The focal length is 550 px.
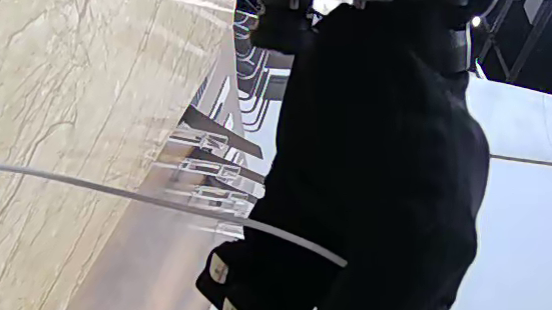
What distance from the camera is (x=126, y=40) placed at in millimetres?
531

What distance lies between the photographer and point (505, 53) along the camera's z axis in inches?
196.78

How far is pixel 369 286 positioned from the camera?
0.486ft

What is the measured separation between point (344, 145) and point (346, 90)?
1.7cm

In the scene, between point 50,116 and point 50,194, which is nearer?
point 50,116

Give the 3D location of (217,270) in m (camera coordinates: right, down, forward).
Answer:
(-0.022, 0.044, 0.208)

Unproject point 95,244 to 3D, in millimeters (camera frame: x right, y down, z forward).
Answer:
(-197, 98, 596)

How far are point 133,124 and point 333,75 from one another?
18.93 inches

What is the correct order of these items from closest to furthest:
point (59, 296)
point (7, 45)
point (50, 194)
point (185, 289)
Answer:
point (7, 45)
point (50, 194)
point (59, 296)
point (185, 289)

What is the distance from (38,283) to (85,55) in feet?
0.657

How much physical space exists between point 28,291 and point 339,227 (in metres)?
0.370

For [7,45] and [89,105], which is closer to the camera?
[7,45]

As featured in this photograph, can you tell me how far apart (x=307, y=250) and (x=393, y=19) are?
0.084 meters

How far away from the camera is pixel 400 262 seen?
0.482ft

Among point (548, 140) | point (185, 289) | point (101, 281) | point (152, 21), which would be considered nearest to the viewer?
point (152, 21)

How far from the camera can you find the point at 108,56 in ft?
1.629

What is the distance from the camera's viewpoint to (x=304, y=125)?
0.182 meters

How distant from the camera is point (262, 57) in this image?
1.237 meters

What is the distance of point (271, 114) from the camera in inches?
44.56

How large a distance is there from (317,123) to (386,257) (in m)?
0.050

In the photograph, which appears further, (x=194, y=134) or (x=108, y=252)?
(x=194, y=134)

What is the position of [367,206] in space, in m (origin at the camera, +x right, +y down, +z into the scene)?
(0.027, 0.015, 0.160)

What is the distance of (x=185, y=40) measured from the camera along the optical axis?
75.3 centimetres
